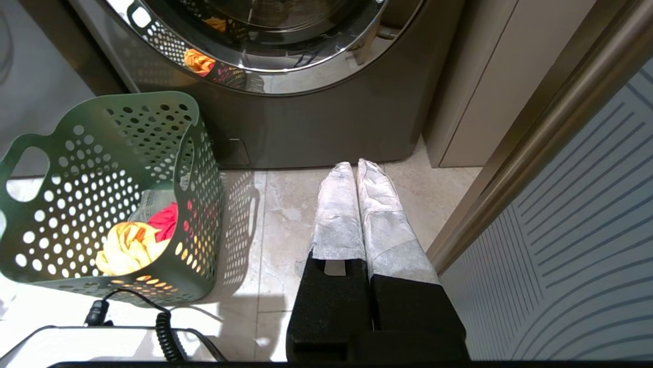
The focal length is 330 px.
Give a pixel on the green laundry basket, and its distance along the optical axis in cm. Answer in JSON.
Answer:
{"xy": [101, 153], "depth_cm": 72.5}

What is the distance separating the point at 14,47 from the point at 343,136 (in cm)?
67.1

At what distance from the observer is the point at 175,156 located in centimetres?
82.1

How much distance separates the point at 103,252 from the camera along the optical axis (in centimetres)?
70.0

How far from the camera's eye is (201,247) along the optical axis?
66.7 centimetres

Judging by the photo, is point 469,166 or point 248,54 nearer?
point 248,54

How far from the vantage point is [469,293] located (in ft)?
1.871

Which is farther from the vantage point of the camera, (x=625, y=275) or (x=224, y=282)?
(x=224, y=282)

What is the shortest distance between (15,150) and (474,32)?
832 millimetres

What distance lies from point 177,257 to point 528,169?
0.533 meters

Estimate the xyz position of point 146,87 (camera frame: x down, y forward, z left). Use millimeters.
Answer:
(-197, 686, 388)

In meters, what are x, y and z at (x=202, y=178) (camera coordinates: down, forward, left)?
(-0.007, 0.674, 0.265)

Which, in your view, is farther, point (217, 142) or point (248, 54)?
point (217, 142)

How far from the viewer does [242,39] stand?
0.642 meters

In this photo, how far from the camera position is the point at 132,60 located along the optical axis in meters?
0.628

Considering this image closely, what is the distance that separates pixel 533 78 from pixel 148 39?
73.7 cm

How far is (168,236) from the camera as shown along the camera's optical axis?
0.709 metres

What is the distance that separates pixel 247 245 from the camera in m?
0.832
